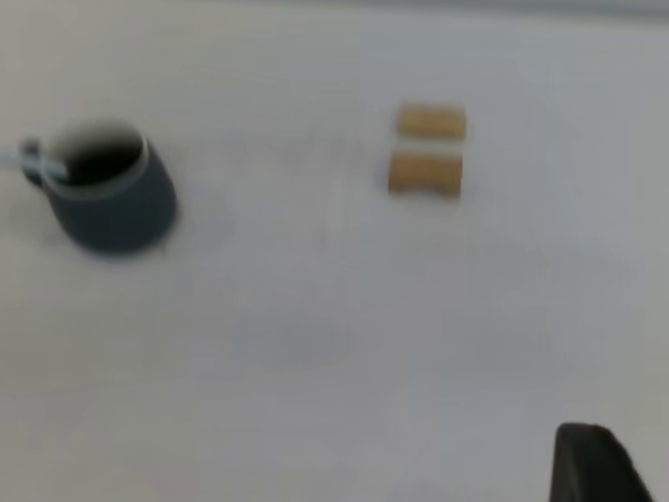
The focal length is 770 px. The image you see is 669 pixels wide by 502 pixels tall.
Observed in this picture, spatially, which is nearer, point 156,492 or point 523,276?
point 156,492

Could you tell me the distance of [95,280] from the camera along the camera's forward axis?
2.014 ft

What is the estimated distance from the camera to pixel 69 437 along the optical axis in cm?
54.1

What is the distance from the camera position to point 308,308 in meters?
0.59

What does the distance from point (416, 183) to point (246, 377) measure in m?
0.22

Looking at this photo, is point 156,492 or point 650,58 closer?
point 156,492

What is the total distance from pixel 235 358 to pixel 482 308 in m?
0.19

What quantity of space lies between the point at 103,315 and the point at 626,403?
392 millimetres

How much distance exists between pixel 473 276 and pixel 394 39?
0.930ft

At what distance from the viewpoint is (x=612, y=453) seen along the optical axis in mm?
109

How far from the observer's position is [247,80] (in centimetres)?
73.8

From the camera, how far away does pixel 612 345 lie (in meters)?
0.57

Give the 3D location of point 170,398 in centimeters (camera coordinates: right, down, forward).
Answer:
(-11.7, 10.6, 55.5)

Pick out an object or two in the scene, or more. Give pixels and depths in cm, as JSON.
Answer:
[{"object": "cup", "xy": [113, 203], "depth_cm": 57.9}]

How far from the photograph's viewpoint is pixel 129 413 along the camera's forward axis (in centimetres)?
54.9

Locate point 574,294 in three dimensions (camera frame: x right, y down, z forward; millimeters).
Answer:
(187, 34, 597)

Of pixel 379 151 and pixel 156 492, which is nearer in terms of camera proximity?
pixel 156 492

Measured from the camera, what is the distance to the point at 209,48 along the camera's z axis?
30.13 inches
